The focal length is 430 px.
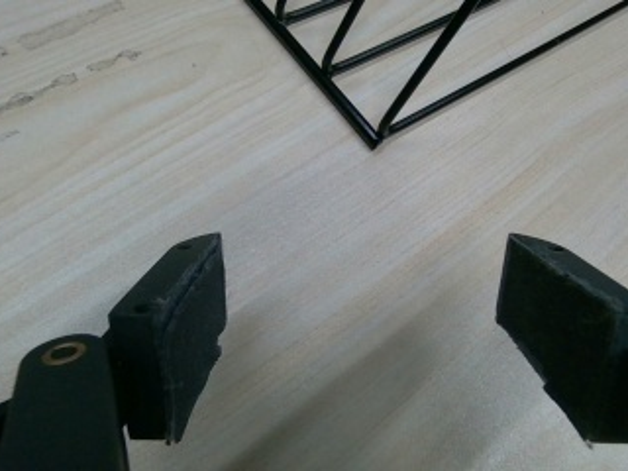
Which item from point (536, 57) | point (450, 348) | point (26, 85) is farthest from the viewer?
point (536, 57)

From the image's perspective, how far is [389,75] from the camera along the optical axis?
0.164 meters

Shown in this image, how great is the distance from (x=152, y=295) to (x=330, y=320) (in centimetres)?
6.4

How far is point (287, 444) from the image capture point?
110mm

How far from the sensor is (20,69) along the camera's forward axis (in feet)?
0.497

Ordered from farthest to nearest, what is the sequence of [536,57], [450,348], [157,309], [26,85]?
[536,57] → [26,85] → [450,348] → [157,309]

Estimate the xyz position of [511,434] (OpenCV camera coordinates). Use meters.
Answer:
(0.054, 0.055, 0.114)

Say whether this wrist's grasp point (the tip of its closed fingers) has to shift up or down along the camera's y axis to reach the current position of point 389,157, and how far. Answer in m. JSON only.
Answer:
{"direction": "up", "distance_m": 0.035}

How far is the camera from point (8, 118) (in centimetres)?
14.3

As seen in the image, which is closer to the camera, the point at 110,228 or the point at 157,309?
the point at 157,309

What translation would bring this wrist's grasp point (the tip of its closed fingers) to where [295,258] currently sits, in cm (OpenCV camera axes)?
(-1.8, -0.1, 1.7)

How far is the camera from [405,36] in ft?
0.559

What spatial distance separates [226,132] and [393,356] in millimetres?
91

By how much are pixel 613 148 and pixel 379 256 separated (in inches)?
4.11

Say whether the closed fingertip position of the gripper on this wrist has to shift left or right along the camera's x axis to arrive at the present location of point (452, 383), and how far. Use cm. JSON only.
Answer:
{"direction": "right", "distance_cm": 2.6}

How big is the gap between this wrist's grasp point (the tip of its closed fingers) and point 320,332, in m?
0.025

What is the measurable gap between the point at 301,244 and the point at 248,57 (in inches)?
3.08

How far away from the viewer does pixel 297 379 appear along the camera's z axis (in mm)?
117

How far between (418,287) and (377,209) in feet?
0.094

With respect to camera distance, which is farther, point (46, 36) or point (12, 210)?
point (46, 36)

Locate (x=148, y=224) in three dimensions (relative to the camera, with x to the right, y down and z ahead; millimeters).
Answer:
(-51, -3, 131)

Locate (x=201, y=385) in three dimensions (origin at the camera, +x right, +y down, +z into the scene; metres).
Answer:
(-0.021, 0.029, 0.082)

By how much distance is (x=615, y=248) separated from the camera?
14.0 centimetres

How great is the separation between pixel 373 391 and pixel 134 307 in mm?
74

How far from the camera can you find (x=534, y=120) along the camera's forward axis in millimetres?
160

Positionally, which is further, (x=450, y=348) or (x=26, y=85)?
(x=26, y=85)

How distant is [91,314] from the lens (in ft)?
0.392
